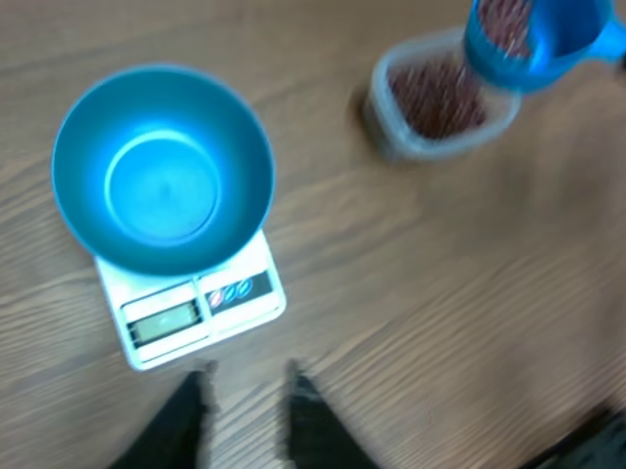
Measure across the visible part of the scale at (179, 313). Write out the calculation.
True span ≈ 15.5 cm
Edge pixels: (113, 316), (274, 263)
Apparent span = sqrt((274 - 113)^2 + (316 - 263)^2) = 169 px
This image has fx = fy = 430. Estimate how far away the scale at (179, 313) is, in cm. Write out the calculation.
Distance = focal length * true span / apparent span = 430 * 15.5 / 169 = 39.4 cm
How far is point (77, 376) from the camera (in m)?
0.381
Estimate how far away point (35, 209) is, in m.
0.395
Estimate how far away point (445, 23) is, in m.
0.545
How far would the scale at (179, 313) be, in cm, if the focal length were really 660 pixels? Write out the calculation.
Distance = focal length * true span / apparent span = 660 * 15.5 / 169 = 60.5 cm
